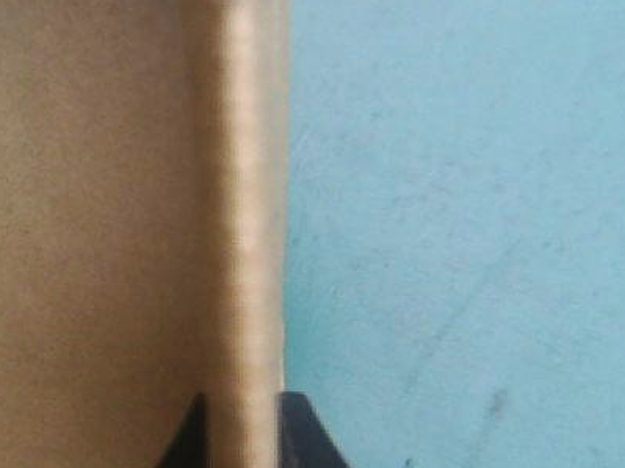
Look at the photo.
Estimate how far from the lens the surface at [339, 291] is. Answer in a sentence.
From where the picture was taken, the surface at [339, 291] is about 273 millimetres away.

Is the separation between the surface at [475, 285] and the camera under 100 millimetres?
no

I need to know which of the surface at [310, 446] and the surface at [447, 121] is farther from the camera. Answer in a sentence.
In terms of distance to the camera, between the surface at [310, 446] and the surface at [447, 121] the larger belongs to the surface at [447, 121].

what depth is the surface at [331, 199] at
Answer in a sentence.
By my estimate, the surface at [331, 199] is 272 millimetres from the camera.

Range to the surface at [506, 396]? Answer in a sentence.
The surface at [506, 396] has a depth from the camera of 282 millimetres.

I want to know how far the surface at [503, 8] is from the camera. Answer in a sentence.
The estimated depth of the surface at [503, 8] from the camera is 276 millimetres.

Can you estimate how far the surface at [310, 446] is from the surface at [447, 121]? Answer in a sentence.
In the real scene, the surface at [447, 121] and the surface at [310, 446] are separated by 193 millimetres, point to point.

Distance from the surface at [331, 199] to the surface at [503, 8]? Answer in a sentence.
The segment joining the surface at [503, 8] and the surface at [331, 199] has a length of 88 millimetres.

